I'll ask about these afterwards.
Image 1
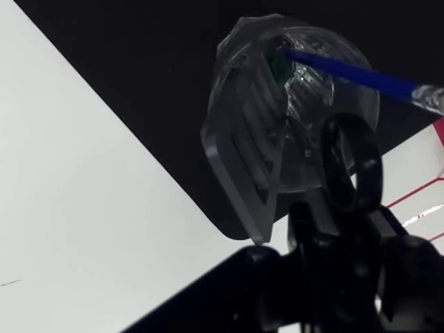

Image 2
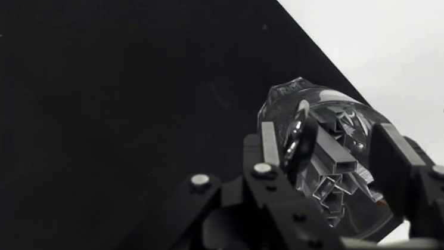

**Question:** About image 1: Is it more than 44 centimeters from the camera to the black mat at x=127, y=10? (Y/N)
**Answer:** N

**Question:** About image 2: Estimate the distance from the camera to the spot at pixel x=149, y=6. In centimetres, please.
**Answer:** 32.5 centimeters

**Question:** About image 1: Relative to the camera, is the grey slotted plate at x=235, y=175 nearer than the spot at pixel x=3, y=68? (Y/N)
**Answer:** Y

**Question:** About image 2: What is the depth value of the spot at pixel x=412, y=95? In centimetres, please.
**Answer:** 34.3 centimeters

